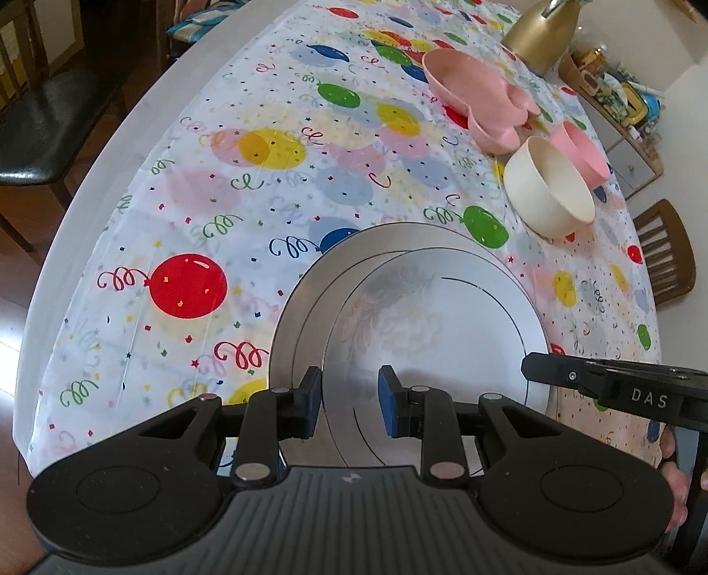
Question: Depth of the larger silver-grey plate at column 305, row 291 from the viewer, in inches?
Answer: About 6.4 in.

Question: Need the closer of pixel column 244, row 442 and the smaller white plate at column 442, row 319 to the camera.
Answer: Pixel column 244, row 442.

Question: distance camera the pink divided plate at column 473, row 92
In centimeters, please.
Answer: About 39.1 cm.

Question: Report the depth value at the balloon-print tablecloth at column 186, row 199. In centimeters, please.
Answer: About 20.0 cm.

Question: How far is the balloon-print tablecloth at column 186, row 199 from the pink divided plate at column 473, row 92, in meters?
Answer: About 0.415 m.

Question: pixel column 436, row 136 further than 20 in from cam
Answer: No.

